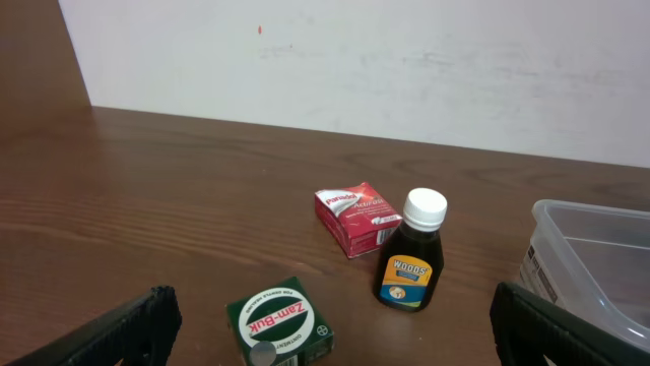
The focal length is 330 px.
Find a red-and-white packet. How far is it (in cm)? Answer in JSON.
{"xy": [358, 215], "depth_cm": 34.8}
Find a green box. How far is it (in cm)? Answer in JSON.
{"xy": [274, 318], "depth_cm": 24.6}
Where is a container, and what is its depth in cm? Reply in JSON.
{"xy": [599, 295], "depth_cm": 19.0}
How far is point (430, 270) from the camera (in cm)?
26.0
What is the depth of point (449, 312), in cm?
29.3
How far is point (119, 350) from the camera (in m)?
0.070
